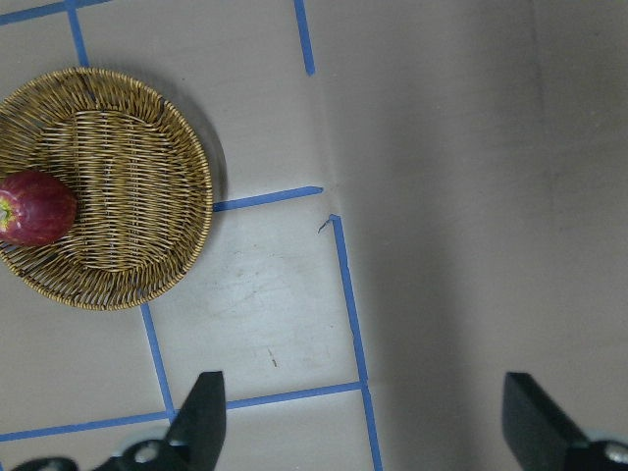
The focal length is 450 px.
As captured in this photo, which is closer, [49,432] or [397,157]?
[397,157]

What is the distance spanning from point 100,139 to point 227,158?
0.14m

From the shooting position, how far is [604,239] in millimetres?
506

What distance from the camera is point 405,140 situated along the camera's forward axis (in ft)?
1.62

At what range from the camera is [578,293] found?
20.29 inches

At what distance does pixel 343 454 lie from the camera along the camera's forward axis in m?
0.55

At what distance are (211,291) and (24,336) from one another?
0.23m

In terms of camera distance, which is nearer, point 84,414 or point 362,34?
point 362,34

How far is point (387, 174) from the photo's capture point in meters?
0.50

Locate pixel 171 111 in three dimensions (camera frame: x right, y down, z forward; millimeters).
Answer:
(-149, -125, 461)

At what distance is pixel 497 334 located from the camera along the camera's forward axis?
52.5 centimetres

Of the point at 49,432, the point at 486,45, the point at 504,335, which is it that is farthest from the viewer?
the point at 49,432

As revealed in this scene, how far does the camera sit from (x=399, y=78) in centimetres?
48.5

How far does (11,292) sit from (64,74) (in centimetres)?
26.5

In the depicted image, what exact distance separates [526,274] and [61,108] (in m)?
0.54

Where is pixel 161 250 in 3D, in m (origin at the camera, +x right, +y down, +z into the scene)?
(-0.178, 0.018, 0.515)

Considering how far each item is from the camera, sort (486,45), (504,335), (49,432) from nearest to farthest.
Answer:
(486,45), (504,335), (49,432)

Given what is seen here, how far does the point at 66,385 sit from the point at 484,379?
501 millimetres

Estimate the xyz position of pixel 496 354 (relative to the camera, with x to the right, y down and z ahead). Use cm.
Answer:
(20.7, 14.0, 52.9)

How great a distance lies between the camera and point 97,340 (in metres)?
0.54

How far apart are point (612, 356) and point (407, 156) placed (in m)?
0.34

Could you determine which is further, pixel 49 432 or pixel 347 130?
pixel 49 432

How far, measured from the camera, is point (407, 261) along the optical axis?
0.52 metres
